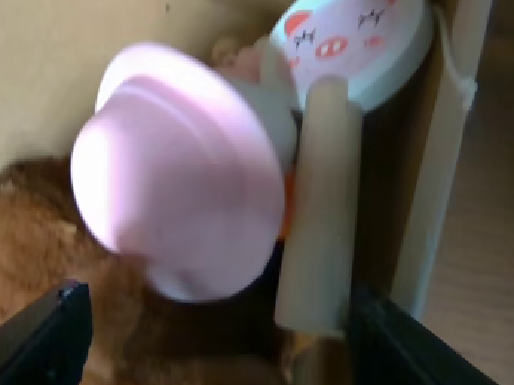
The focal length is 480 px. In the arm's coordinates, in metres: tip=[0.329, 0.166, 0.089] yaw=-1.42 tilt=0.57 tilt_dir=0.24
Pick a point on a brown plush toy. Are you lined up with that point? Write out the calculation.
Brown plush toy: at (183, 358)
Spot straight below the gripper: (217, 307)
Offset right in the image ~ -0.008 m
Offset up in the image ~ -0.014 m
Image right, in the arm's axes = (cos(yaw), sin(yaw)) = (cos(-1.42), sin(-1.42)) = (0.150, -0.989)
Image up, in the arm's axes = (-sin(yaw), cos(yaw)) = (0.989, 0.150)
Move = offset right * image right + offset up * image up = -0.008 * (0.150, -0.989) + (-0.014) * (0.989, 0.150) = (-0.015, 0.006) m
Target = tip + move = (0.329, 0.166) + (-0.015, 0.006) = (0.314, 0.172) m
Distance to move = sqrt((-0.015)**2 + 0.006**2) = 0.016 m
Lined up (within 0.02 m)? 0.016 < 0.02, so yes
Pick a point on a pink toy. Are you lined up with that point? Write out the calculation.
Pink toy: at (177, 165)
Spot straight below the gripper: (217, 307)
Offset right in the image ~ -0.008 m
Offset up in the image ~ 0.032 m
Image right, in the arm's axes = (cos(yaw), sin(yaw)) = (cos(-1.42), sin(-1.42)) = (0.150, -0.989)
Image up, in the arm's axes = (-sin(yaw), cos(yaw)) = (0.989, 0.150)
Move = offset right * image right + offset up * image up = -0.008 * (0.150, -0.989) + 0.032 * (0.989, 0.150) = (0.030, 0.013) m
Target = tip + move = (0.329, 0.166) + (0.030, 0.013) = (0.359, 0.179) m
Distance to move = sqrt(0.030**2 + 0.013**2) = 0.033 m
Lined up (within 0.02 m)? 0.033 >= 0.02, so no
